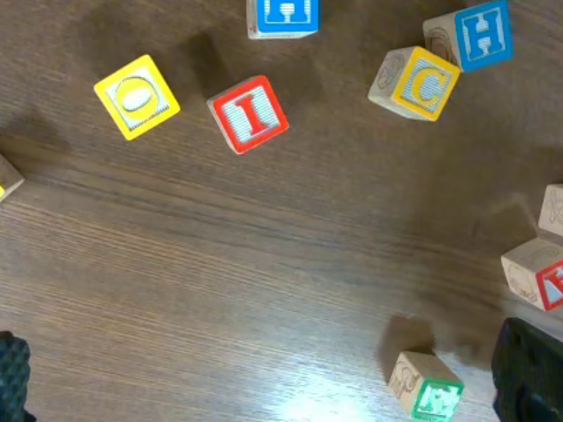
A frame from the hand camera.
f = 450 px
Find the distance between point (73, 353) and the camera. No need to be exact.
The depth is 26 cm.

Tell me the distance from the viewpoint to point (197, 146). No need to be exact.
Looks like 25 cm.

Which is the more faraway one, point (198, 326) or point (146, 47)?
It's point (198, 326).

Camera distance of point (236, 143)? No need to be exact.
The depth is 22 cm.

What's the depth to point (242, 267)? No need to be exact.
Roughly 27 cm.

What is the depth value of point (258, 173)? No need to be exact.
Its depth is about 26 cm.

Report the point-to-point distance between point (73, 353) and point (258, 173). No need to be exact.
My estimate is 16 cm.

What's the length of the vector from point (197, 146) to point (242, 267)? No need to be exact.
Straight line: 8 cm.

